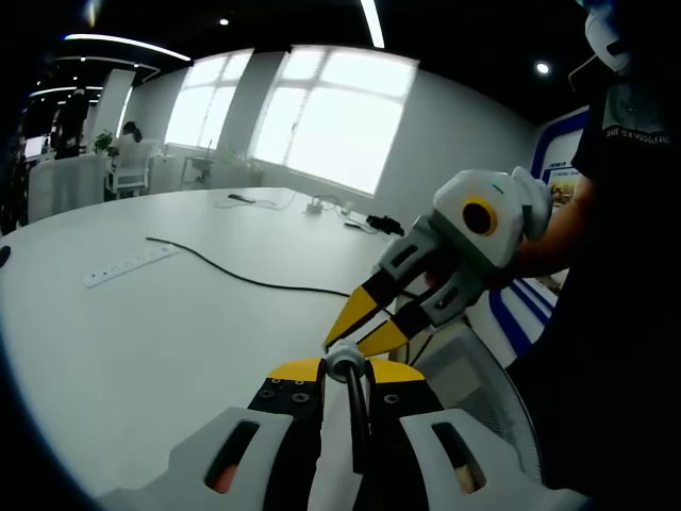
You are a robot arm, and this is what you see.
<question>What's the depth to the surface at [377, 182]?</question>
<answer>~2.28 m</answer>
<question>I want the one farther from the camera, the surface at [185, 141] or the surface at [453, 376].</question>
<answer>the surface at [185, 141]</answer>
<question>For this photo, is the surface at [188, 400] or the surface at [351, 358] closer to the camera?</question>
<answer>the surface at [351, 358]</answer>
<question>From where this photo was taken, how far away is the surface at [378, 143]?</question>
<answer>~2.19 m</answer>
<question>Quick one: depth of the surface at [380, 195]?</question>
<answer>~2.30 m</answer>
